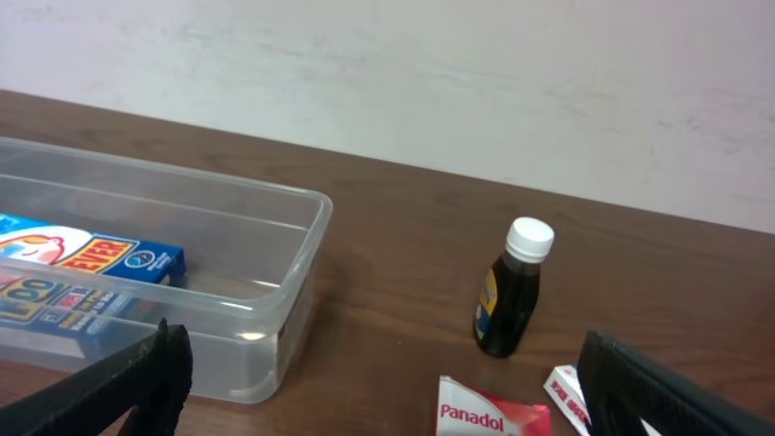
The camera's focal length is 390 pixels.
Query: How far left/right, up/down and in/out from the fingertips is the red Panadol packet? Tell me briefly.
Result: It needs 0.055 metres right, 0.135 metres down and 0.094 metres forward.
Query: Going 0.22 metres along the direction the fingers point: short of the white cap still?
Result: nope
Query: My fingers vs the bottle: how far apart, left to right? Tell me briefly.
Result: Estimate: 0.091 metres right.
Query: In gripper-forward terms, how far away is the bottle from the tips? Tell me briefly.
Result: 0.167 metres forward.
Query: which way to nudge the arm for the white cap, left or right
Tell me briefly.
Result: Confirmed: right.
